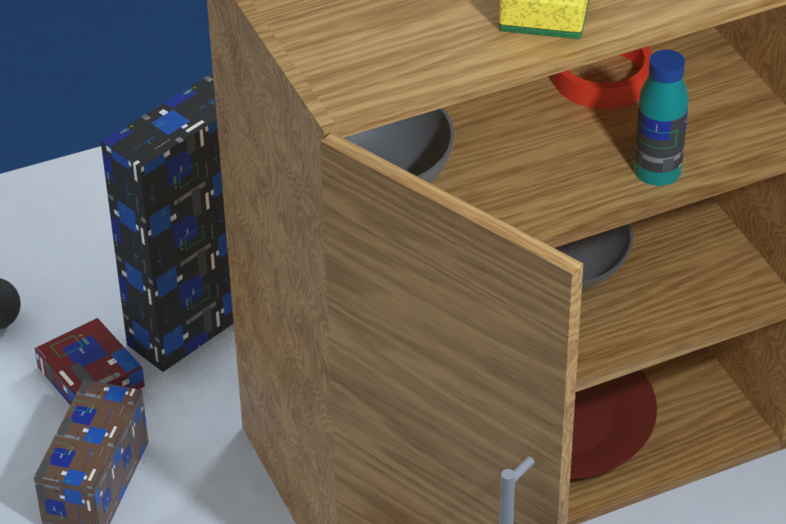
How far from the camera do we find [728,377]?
238.5 centimetres

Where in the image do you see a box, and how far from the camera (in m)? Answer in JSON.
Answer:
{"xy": [92, 455], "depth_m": 2.226}

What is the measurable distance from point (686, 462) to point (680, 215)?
24.7cm

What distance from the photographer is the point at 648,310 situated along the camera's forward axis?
85.92 inches

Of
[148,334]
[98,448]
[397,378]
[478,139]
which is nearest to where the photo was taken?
[397,378]

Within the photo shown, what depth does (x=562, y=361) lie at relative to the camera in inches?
67.99

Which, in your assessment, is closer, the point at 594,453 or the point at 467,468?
the point at 467,468

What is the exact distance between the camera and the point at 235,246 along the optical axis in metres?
2.155

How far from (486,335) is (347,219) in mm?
145

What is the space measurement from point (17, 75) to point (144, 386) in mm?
1972

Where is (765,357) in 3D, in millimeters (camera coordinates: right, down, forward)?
(372, 95, 2293)

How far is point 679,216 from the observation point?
7.476ft

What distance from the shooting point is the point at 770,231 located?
7.223 feet

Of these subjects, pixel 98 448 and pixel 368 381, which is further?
pixel 98 448

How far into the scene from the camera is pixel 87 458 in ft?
7.294

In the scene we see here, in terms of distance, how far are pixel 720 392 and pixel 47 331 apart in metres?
0.715

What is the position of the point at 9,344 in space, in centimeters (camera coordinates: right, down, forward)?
(-40.8, 8.8, 244.8)

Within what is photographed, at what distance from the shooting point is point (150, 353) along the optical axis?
7.917 feet
